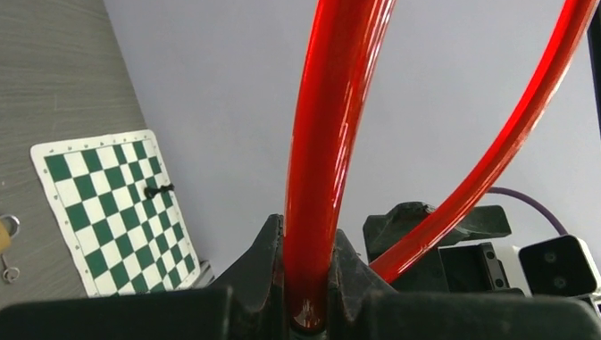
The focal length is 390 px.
How far away does the surface at [350, 61] sit from the point where this was shot?
=> Roughly 72 mm
The surface at [350, 61] is how far from the surface at [577, 216]?
=> Roughly 978 mm
Which one is more in the foreground, the surface at [1, 57] or the surface at [577, 216]?
=> The surface at [1, 57]
